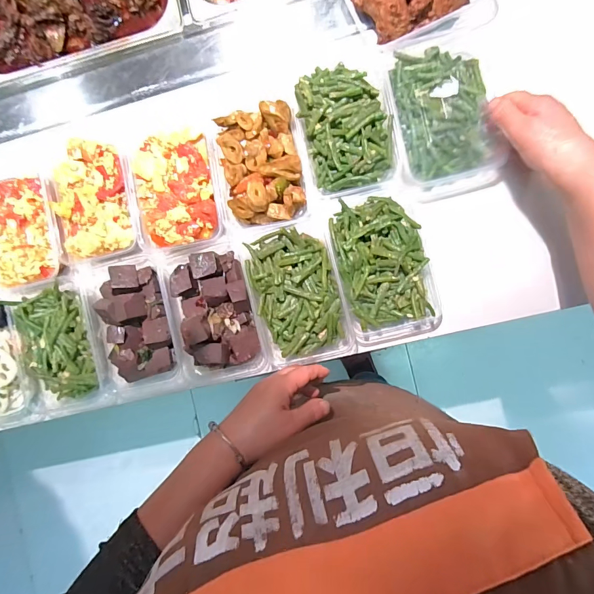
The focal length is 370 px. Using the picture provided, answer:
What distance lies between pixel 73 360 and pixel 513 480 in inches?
19.38

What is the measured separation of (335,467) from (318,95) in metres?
0.408

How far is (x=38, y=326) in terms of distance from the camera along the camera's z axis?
0.486 metres

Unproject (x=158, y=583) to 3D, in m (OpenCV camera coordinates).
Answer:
(-0.079, 0.163, 0.212)

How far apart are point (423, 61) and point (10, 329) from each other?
62.0cm

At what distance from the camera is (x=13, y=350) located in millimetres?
492

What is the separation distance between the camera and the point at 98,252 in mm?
486

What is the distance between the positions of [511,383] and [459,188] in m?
0.953

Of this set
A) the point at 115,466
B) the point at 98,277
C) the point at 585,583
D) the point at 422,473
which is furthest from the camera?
the point at 115,466

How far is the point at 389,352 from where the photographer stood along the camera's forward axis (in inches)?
50.44

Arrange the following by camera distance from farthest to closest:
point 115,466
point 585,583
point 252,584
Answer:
point 115,466 → point 252,584 → point 585,583

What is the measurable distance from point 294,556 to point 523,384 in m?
1.203

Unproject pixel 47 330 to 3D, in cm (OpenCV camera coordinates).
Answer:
(-32.2, 4.4, 48.1)

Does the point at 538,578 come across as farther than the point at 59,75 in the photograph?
No

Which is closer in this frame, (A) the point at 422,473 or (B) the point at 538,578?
(B) the point at 538,578

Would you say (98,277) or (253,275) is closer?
(253,275)

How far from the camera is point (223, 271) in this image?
472 mm

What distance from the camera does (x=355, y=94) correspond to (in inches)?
17.19

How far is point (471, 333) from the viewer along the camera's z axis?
1.212 metres

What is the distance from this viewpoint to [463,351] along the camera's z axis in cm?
123.7

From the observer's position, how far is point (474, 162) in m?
0.435

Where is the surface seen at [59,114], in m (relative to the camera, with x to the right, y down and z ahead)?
(-0.339, -0.261, 0.532)

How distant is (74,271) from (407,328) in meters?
0.454
